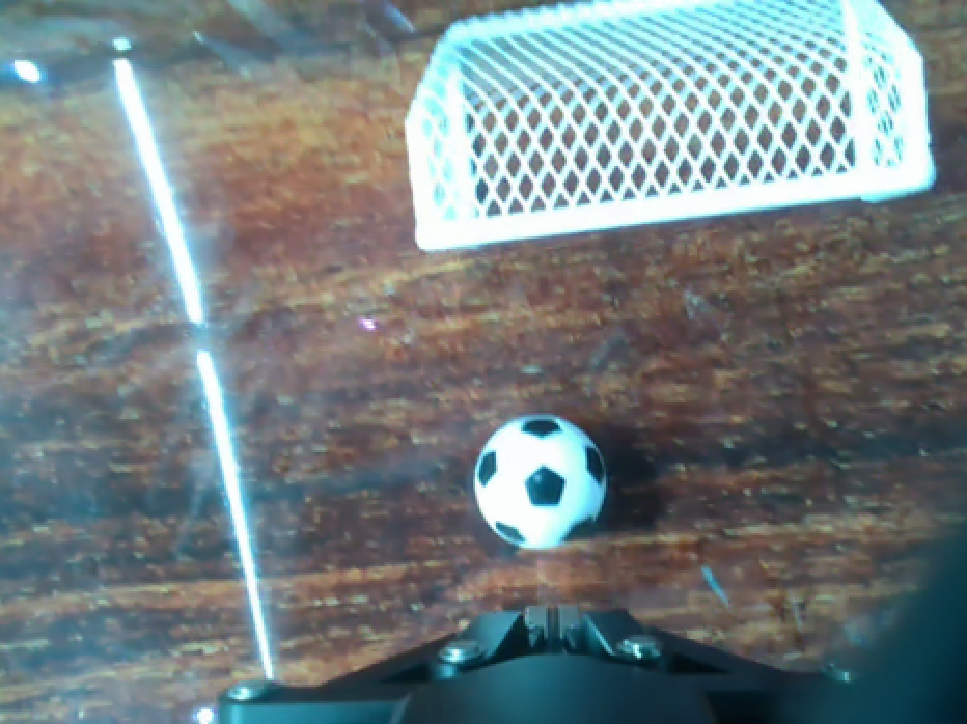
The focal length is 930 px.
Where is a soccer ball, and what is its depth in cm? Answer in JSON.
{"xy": [542, 478], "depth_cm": 24.8}
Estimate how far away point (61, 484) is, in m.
0.290
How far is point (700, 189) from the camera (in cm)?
26.1
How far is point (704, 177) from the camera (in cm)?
26.0
